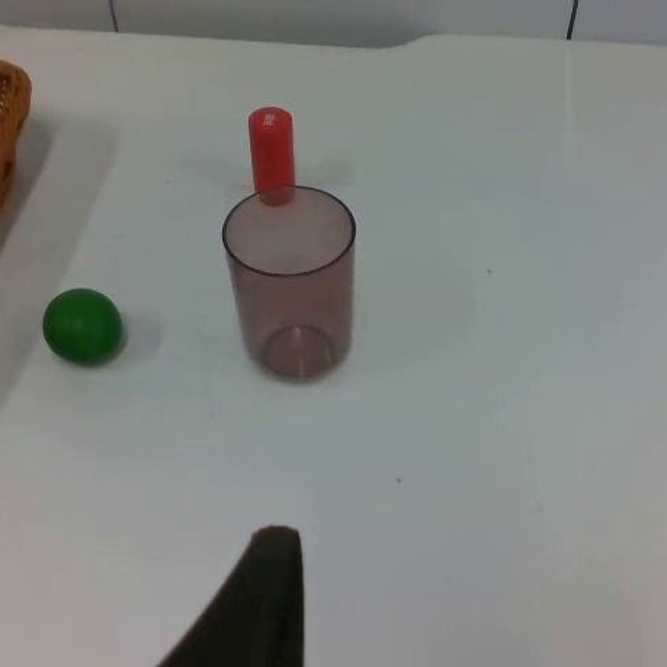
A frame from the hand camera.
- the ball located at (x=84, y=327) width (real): 4.6 centimeters
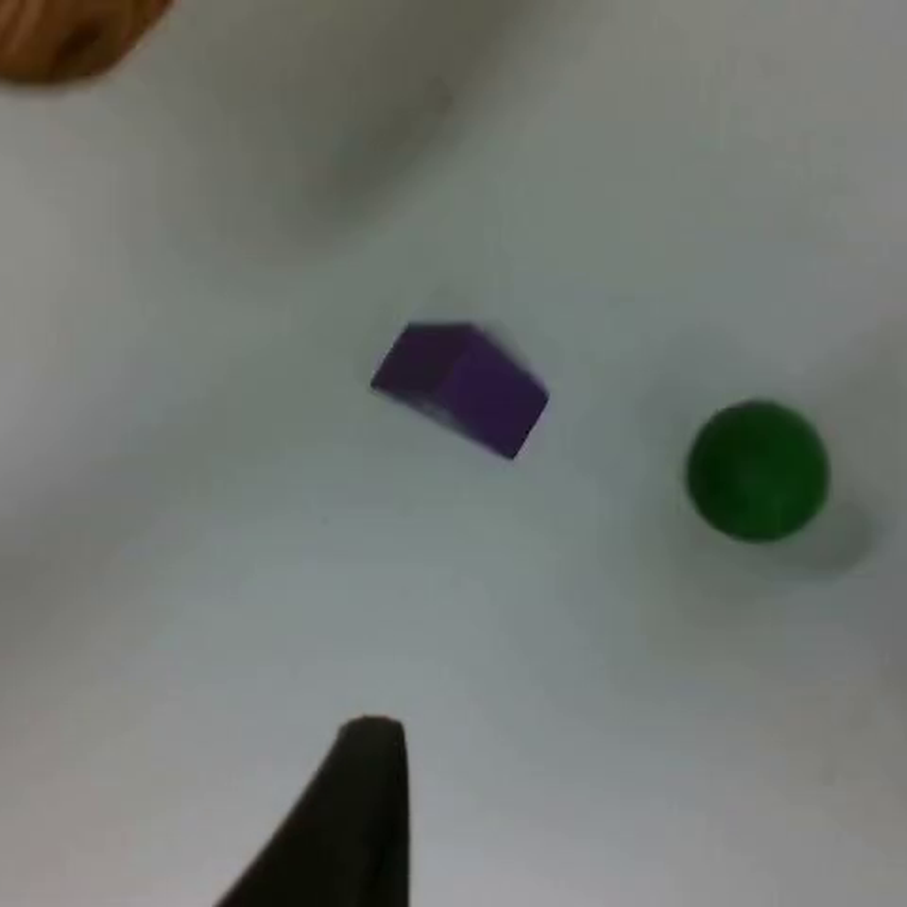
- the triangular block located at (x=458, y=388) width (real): 3.3 centimeters
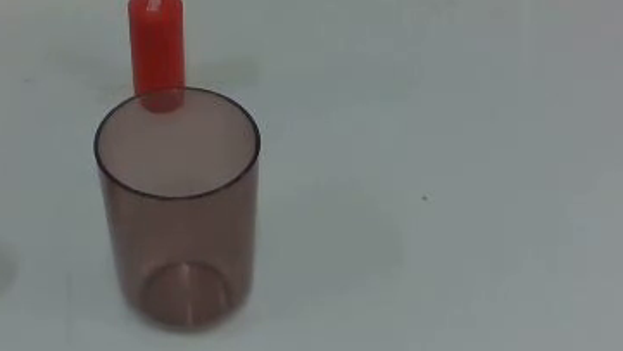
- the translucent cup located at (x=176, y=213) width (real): 6.3 centimeters
